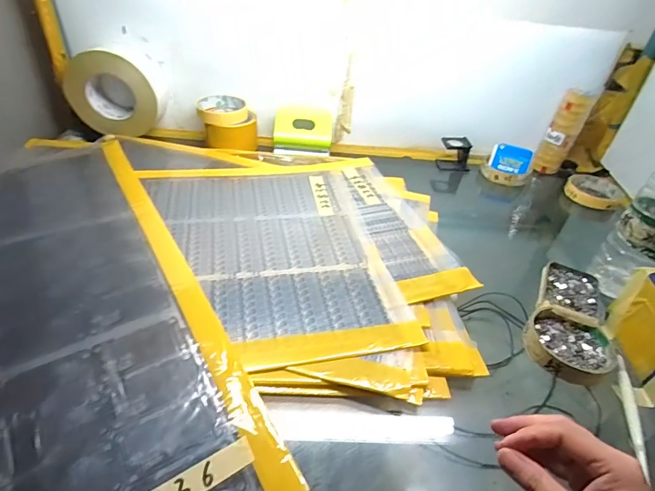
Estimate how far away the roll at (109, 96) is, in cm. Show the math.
Endpoints: (62, 90), (169, 90)
Physical size ≈ 18.1 cm
Apparent size = 169 − 62 = 107 px
Focal length ≈ 400 px
Distance from the camera = focal length × physical size / apparent size = 400 × 18.1 / 107 = 67.7 cm
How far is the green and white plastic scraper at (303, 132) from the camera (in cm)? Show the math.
Endpoints: (273, 129), (333, 129)
Physical size ≈ 10.3 cm
Apparent size = 333 − 273 = 60 px
Distance from the camera = focal length × physical size / apparent size = 400 × 10.3 / 60 = 68.7 cm
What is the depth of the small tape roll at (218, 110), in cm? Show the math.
Endpoints: (196, 110), (249, 110)
Physical size ≈ 8.9 cm
Apparent size = 249 − 196 = 53 px
Distance from the camera = focal length × physical size / apparent size = 400 × 8.9 / 53 = 67.2 cm
